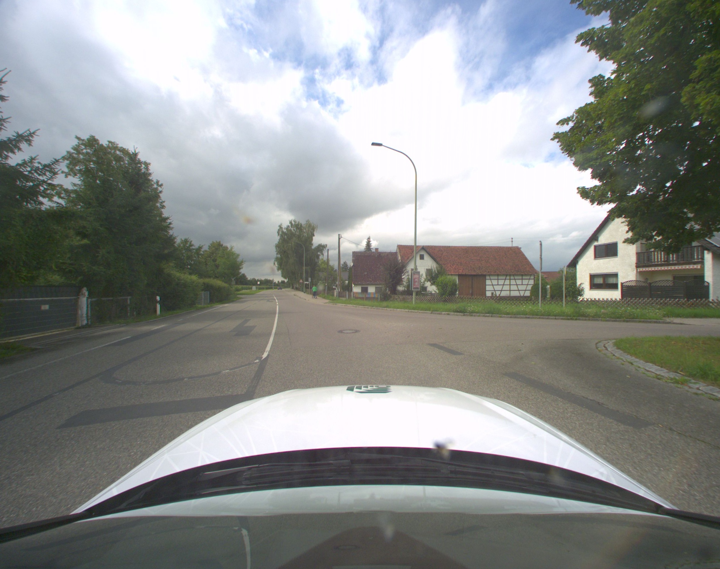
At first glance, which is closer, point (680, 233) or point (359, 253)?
point (680, 233)

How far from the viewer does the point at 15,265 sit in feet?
26.0

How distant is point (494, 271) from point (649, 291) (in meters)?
21.2

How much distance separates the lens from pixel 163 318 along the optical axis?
47.6ft

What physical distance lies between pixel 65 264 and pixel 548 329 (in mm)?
19480

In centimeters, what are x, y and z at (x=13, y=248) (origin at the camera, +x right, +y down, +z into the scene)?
(-997, -97, 765)

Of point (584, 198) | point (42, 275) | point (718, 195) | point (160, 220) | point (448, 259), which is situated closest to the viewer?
point (584, 198)

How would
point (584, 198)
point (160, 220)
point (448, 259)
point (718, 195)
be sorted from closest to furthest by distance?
point (584, 198) < point (718, 195) < point (160, 220) < point (448, 259)

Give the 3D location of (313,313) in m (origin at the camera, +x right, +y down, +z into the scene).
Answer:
(-2.93, 1.70, 15.26)

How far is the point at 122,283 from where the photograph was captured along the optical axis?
43.7 ft

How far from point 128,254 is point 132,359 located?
10.4 metres

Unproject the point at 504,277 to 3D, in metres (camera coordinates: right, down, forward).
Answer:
(21.23, -0.82, 40.87)

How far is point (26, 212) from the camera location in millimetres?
8696

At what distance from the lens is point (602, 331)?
28.2ft

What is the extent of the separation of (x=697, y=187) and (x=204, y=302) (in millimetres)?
30952

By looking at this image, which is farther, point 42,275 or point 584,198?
point 42,275

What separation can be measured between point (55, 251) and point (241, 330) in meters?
6.75

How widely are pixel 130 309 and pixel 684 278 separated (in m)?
37.0

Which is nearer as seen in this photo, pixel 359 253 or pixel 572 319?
pixel 572 319

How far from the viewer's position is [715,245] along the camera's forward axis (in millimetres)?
17290

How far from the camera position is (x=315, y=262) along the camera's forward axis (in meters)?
72.0

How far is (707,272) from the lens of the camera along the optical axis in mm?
17720

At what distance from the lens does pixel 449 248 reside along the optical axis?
44.2 m
